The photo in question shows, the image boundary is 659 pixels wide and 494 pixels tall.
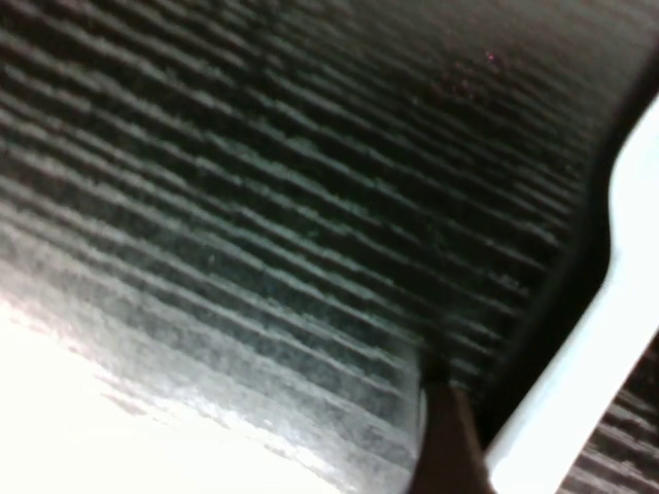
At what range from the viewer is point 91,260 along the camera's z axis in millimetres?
118

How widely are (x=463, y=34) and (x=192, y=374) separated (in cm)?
8.1

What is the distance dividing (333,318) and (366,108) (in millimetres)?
40

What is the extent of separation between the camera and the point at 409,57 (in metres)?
0.11

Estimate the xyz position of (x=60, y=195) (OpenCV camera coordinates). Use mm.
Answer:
(-48, -12, 114)

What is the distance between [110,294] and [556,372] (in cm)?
8.7

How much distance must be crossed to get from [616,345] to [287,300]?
6.4 centimetres

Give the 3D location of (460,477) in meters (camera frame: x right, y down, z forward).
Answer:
(0.018, 0.029, 0.083)

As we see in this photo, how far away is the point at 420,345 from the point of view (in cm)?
12.2

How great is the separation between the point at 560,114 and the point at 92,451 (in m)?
0.11

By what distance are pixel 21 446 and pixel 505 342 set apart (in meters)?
0.10

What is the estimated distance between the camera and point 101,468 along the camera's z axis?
0.428 ft

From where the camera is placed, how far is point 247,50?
107 mm

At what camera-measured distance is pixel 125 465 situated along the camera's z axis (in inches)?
5.12

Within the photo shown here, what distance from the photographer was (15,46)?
4.19 inches

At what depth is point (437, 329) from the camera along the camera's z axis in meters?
0.12

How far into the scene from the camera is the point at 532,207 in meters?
0.11

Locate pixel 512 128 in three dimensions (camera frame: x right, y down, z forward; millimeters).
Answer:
(32, -23, 110)
